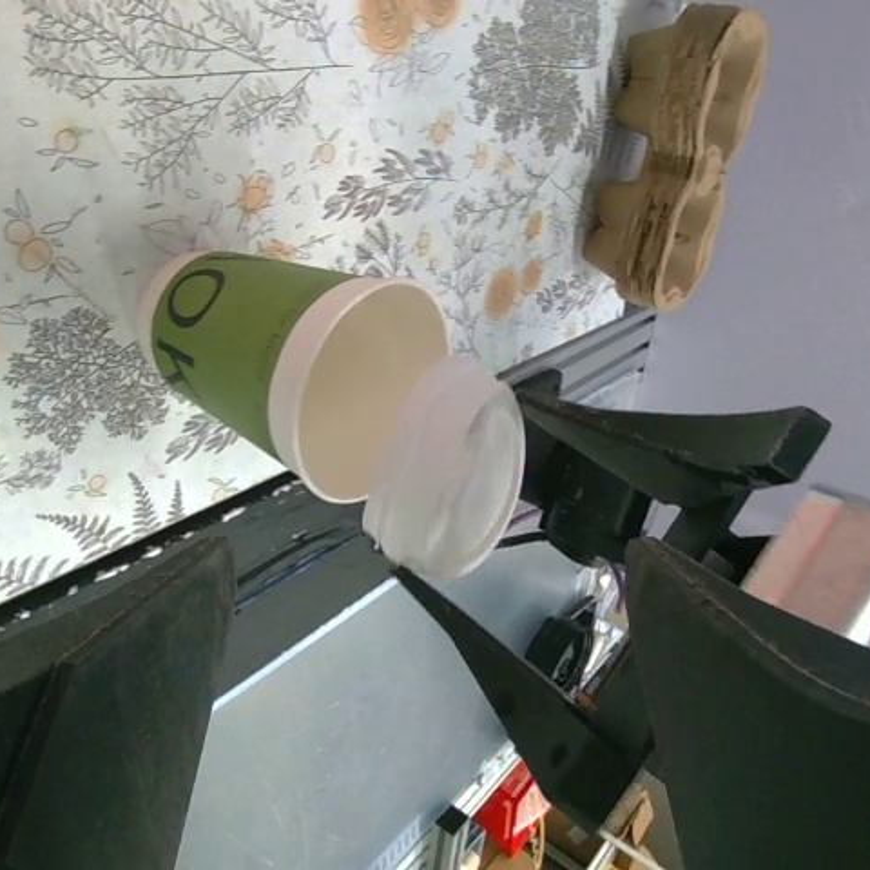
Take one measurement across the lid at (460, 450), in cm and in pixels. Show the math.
Physical span ≈ 7.2 cm
Edge pixels: (412, 569), (492, 374)
Span in the image = √((492 − 412)² + (569 − 374)²) = 211 px
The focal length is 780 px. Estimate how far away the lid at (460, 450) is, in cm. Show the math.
Distance = focal length × physical span / span in the image = 780 × 7.2 / 211 = 26.6 cm
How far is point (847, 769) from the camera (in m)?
0.07
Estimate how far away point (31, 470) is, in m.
0.31
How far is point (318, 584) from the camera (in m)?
0.49
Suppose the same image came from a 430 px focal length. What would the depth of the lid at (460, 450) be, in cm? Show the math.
Distance = focal length × physical span / span in the image = 430 × 7.2 / 211 = 14.7 cm
